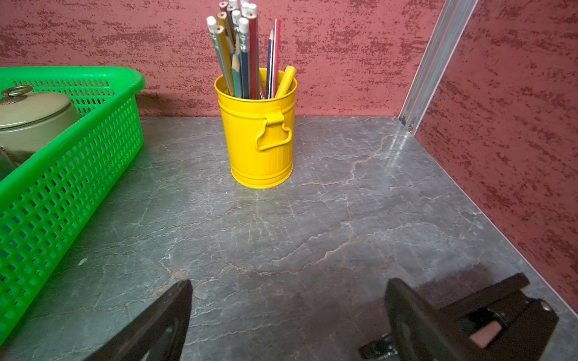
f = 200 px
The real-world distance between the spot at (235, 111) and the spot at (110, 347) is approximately 18 cm.
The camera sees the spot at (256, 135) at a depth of 22 cm.
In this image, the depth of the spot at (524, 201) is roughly 26 cm.
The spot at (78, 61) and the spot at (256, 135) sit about 41 cm from each other.
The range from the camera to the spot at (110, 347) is 6 cm.
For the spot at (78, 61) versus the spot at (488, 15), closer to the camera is the spot at (488, 15).
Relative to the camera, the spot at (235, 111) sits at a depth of 21 cm.
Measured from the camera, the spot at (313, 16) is 35 cm away.
